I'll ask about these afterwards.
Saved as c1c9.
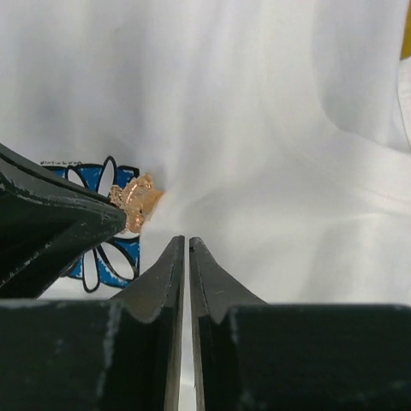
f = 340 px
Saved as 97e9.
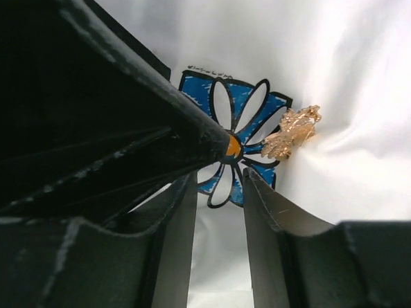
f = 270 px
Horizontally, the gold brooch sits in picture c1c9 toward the left.
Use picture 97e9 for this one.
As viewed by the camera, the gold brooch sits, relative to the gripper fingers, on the right.
